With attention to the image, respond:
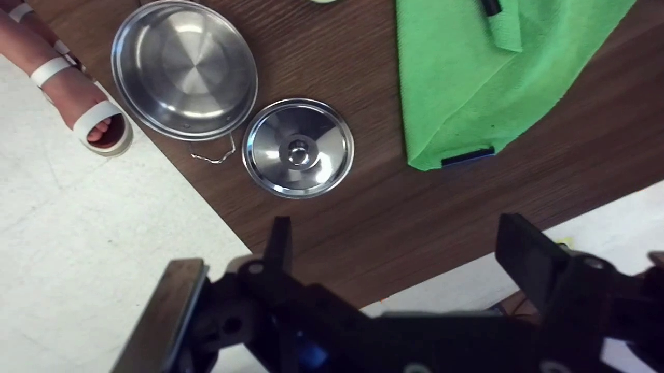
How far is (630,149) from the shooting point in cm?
34.8

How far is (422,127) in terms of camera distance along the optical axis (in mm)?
316

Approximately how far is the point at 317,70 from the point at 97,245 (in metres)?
1.21

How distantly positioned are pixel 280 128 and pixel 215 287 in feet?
0.72

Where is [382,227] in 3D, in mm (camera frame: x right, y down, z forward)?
(50, 41, 382)

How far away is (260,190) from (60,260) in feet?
4.03

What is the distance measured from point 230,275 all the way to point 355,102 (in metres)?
0.23

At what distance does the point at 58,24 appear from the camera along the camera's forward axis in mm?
272

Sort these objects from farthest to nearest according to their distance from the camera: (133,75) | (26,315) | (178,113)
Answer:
1. (26,315)
2. (178,113)
3. (133,75)

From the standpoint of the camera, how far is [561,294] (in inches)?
3.63

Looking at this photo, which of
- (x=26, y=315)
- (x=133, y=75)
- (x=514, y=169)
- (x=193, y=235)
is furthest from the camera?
(x=26, y=315)

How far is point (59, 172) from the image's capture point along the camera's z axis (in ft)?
3.54

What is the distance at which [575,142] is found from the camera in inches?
13.46

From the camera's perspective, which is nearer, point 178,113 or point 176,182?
point 178,113

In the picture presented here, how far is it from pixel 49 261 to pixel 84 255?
0.12 m

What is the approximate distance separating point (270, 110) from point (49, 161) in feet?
3.45

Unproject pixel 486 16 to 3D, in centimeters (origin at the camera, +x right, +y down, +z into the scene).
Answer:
(11.3, -12.6, 28.0)

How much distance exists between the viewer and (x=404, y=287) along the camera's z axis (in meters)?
0.43

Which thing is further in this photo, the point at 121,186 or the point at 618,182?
the point at 121,186

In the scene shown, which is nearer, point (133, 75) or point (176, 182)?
point (133, 75)

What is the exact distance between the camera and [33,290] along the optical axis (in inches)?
51.26

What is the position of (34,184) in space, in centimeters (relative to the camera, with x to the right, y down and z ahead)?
(-85.3, -0.7, 109.2)

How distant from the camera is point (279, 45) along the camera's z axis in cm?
28.7
